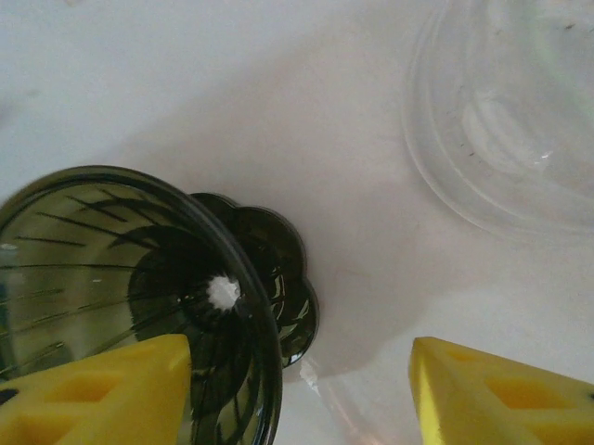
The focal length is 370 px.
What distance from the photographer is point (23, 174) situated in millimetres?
208

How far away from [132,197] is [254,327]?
5.4 centimetres

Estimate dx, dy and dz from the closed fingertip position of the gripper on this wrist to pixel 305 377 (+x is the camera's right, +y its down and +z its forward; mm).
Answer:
(4, 40, 79)

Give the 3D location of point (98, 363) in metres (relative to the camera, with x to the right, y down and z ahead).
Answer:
(-0.040, 0.029, 0.073)

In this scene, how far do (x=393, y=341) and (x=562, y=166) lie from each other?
0.100 m

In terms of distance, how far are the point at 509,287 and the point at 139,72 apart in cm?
20.2

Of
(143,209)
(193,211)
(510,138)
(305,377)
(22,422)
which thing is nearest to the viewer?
(22,422)

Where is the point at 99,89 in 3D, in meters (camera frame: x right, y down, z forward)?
(-0.105, -0.071, 0.194)

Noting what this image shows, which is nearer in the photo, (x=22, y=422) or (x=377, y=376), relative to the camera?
(x=22, y=422)

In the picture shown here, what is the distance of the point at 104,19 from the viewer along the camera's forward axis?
0.191 metres

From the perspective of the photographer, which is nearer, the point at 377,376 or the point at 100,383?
the point at 100,383

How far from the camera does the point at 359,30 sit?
0.524 feet

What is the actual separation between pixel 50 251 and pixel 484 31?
18.6 centimetres

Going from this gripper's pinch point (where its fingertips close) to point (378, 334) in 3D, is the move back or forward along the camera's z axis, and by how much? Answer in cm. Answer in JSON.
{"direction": "forward", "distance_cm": 7.0}

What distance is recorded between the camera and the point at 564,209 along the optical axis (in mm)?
144

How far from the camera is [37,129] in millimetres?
204

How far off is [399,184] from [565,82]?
0.074 meters

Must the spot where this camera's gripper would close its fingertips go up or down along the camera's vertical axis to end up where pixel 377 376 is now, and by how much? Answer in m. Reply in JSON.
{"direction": "down", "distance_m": 0.037}

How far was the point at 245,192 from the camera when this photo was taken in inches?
6.93

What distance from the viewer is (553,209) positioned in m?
0.145

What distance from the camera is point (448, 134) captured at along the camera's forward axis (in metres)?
0.153

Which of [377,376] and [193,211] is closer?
[193,211]

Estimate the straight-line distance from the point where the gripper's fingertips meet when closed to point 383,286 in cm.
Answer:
7.9

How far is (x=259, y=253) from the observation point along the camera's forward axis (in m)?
0.167

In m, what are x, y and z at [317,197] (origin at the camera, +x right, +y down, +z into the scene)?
(0.010, -0.012, 0.168)

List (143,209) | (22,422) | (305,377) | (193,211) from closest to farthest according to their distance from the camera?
(22,422) → (193,211) → (143,209) → (305,377)

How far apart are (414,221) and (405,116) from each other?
0.149ft
